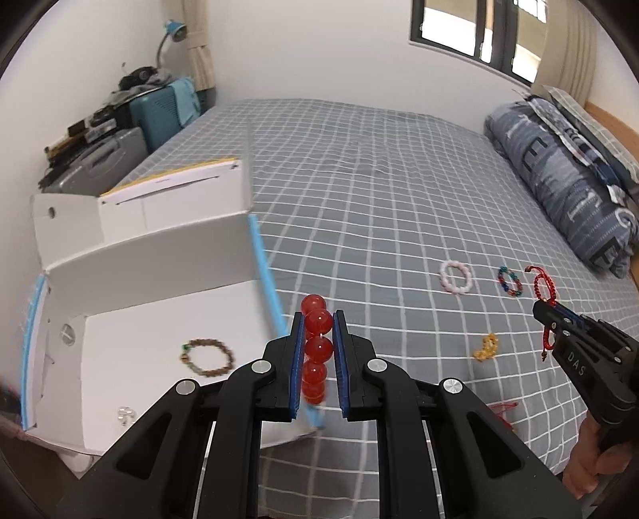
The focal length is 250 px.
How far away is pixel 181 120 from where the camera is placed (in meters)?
0.855

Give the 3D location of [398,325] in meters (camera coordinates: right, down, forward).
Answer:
(0.107, 0.083, 0.305)

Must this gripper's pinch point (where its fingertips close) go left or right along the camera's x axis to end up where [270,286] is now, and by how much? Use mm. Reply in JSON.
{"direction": "left", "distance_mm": 39}

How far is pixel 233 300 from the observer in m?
0.318

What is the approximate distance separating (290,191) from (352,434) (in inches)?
18.77

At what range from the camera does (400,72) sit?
32.30 inches

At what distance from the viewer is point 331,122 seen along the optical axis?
0.859 meters

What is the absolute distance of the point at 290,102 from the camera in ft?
3.144

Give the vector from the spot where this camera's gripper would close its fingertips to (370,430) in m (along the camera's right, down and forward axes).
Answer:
(0.057, 0.147, 0.086)

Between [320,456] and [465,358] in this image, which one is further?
[465,358]

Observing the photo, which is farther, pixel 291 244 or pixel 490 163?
pixel 490 163

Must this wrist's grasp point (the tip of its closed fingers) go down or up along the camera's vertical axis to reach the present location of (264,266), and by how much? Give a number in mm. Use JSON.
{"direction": "up", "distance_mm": 32}

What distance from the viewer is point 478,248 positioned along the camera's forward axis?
0.425 metres

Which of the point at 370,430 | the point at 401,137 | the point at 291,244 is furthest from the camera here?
the point at 401,137

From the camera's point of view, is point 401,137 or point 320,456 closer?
point 320,456

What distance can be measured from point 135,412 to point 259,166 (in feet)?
2.041

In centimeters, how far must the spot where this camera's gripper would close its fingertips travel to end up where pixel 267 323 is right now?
18.5

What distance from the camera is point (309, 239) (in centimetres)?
41.5

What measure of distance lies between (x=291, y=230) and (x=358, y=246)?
0.397ft

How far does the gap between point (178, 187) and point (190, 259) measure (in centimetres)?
23.6

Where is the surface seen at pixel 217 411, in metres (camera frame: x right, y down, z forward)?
(-0.031, 0.046, 0.061)

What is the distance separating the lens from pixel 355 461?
0.622ft

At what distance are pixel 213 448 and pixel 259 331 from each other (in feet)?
0.845

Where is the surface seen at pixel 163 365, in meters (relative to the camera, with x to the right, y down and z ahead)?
(-0.193, 0.129, 0.242)

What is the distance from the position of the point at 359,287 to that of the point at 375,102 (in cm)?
101.8

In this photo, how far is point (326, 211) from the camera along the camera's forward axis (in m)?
0.479

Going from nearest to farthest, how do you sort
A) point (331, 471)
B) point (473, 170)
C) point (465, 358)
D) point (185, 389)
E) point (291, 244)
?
point (185, 389), point (331, 471), point (465, 358), point (291, 244), point (473, 170)
